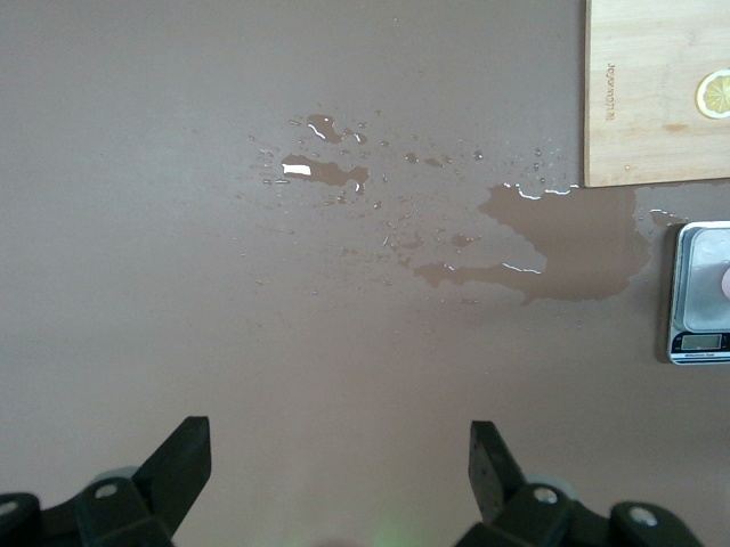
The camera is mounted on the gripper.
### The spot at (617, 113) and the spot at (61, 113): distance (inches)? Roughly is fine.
29 in

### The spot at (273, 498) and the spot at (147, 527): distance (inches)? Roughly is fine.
27 in

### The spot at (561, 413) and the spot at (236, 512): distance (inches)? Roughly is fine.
21 in

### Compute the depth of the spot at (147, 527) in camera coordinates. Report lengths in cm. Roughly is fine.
9 cm

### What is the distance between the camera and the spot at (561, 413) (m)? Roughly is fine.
0.66 m

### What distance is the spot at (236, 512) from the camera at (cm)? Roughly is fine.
69 cm

